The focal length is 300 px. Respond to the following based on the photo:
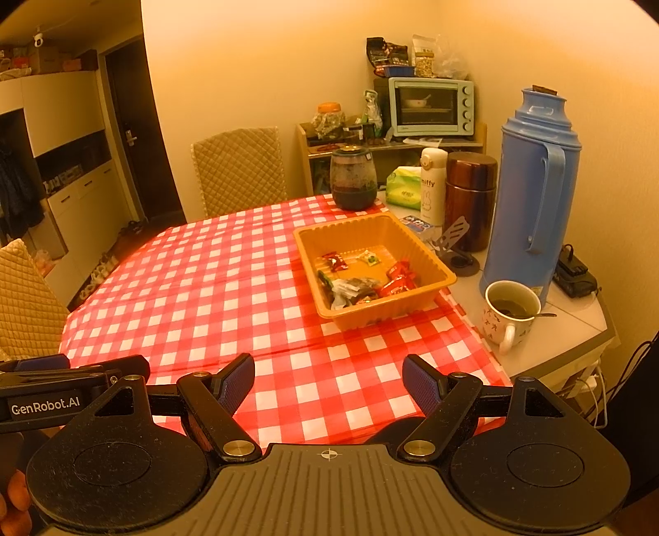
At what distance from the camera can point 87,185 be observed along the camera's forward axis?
6.804 feet

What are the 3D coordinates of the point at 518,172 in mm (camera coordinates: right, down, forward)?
(260, -154, 343)

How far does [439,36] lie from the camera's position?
109.7 cm

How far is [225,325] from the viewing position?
0.510m

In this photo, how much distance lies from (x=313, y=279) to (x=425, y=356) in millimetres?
204

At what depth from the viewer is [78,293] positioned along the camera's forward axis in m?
1.927

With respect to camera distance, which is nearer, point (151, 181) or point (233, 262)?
point (233, 262)

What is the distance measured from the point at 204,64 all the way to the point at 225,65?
116 mm

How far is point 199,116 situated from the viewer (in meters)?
1.356

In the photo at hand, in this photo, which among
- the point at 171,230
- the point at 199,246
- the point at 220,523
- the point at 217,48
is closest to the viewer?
the point at 220,523

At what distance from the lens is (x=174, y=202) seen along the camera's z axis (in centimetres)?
306.2

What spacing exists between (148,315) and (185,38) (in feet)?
4.916

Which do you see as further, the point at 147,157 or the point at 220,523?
the point at 147,157

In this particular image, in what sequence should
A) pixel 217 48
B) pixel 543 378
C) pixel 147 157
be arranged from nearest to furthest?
pixel 543 378, pixel 217 48, pixel 147 157

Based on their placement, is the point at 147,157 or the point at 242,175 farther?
the point at 147,157

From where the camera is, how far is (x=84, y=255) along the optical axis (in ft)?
6.694

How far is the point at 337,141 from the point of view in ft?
4.459

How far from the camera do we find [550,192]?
291 mm

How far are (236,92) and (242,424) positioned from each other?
156.7cm

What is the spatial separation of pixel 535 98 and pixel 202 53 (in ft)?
5.220

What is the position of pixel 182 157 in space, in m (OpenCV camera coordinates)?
(-0.807, -0.705, 1.461)

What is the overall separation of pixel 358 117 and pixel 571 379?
1.525 meters

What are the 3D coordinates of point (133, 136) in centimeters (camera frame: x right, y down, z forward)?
(-210.6, -160.3, 255.9)
